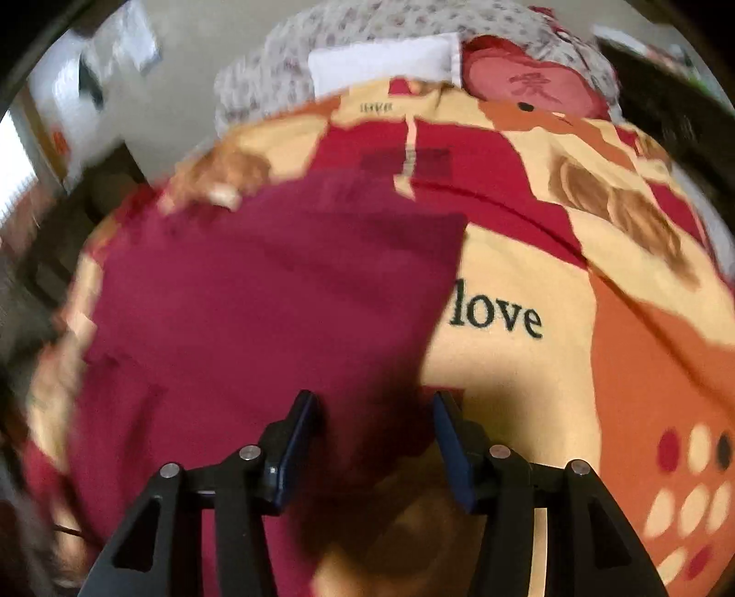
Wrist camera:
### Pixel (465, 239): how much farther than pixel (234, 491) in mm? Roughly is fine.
Around 99 mm.

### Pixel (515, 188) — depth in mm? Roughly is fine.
Around 231 mm.

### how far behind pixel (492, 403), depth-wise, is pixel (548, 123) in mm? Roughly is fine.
Around 148 mm.

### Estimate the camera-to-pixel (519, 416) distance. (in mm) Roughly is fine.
Around 127 mm.

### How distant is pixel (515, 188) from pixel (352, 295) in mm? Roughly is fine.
Around 211 mm.

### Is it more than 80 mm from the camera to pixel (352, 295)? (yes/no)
Yes.

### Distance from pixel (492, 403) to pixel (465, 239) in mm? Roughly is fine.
Around 95 mm.

